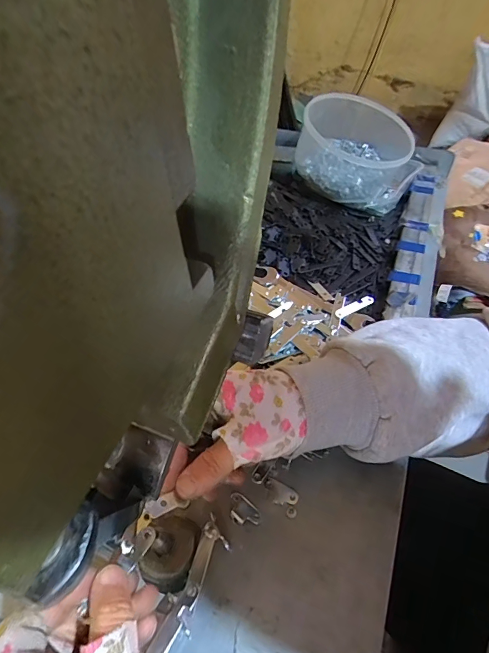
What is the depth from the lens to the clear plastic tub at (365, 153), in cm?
55.8
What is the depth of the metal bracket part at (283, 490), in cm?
30.8
